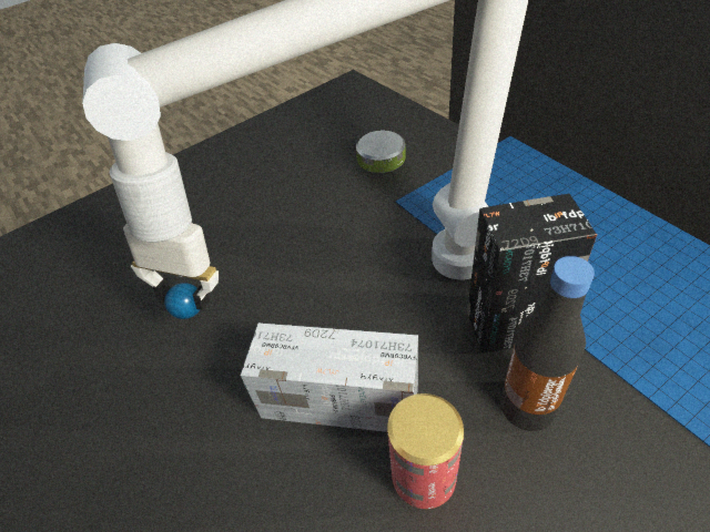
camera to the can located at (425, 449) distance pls The depth is 43.4 cm.
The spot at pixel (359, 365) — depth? Roughly 52.1 cm from the viewpoint.
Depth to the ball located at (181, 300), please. Estimated at 59.0 cm.
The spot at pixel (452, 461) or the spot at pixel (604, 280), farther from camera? Farther: the spot at pixel (604, 280)
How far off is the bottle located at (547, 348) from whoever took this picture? About 45.4 cm.
